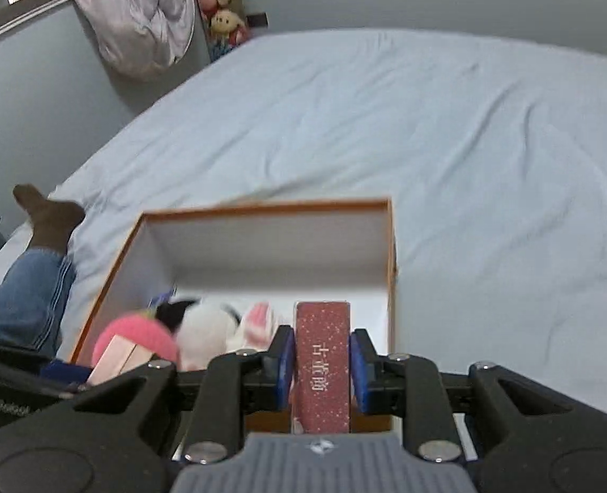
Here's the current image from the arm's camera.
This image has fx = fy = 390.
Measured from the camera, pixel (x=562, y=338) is 36.3 cm away.
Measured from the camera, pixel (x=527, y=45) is 100.7 cm away.
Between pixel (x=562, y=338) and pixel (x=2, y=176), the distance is 179.4 cm.
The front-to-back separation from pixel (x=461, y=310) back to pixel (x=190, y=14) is 139.3 cm.
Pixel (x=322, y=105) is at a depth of 80.8 cm.
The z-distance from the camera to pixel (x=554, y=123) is 66.1 cm.
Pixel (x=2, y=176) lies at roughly 127.1 cm from the camera.
